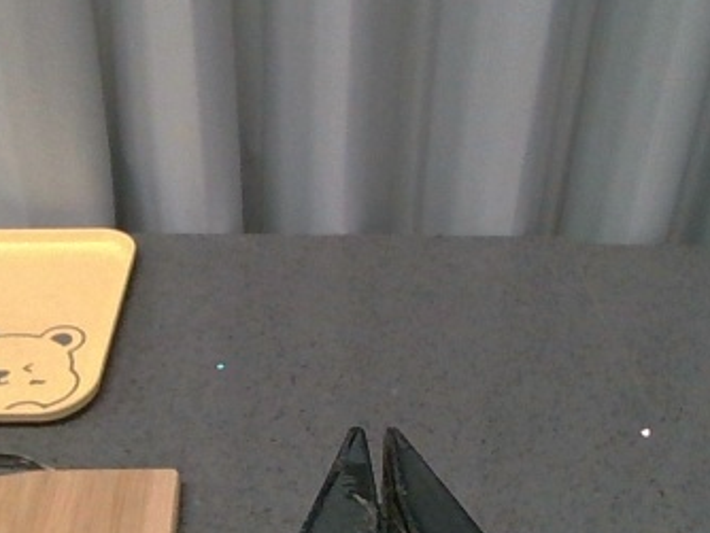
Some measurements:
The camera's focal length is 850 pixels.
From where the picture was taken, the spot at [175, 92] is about 66.0 centimeters away.
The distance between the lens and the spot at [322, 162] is 70.9 centimeters.
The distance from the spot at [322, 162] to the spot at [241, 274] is 11.9 centimeters.
